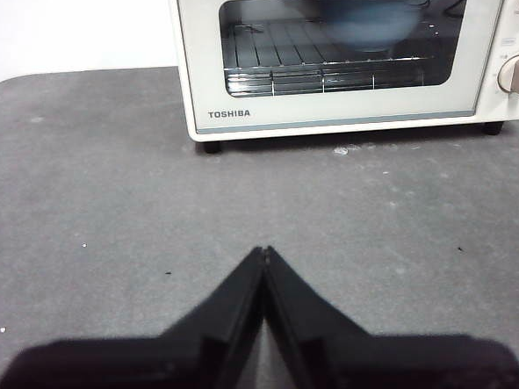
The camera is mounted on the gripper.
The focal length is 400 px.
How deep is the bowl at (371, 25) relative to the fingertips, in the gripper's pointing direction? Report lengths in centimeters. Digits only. 28.3
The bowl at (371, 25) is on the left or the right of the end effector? right
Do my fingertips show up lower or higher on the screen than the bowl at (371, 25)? lower
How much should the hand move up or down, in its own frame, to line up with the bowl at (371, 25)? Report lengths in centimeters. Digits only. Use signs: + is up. 7.4
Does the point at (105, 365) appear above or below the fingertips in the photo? below
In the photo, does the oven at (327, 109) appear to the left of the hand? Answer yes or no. no
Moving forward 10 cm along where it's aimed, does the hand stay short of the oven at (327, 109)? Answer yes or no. yes
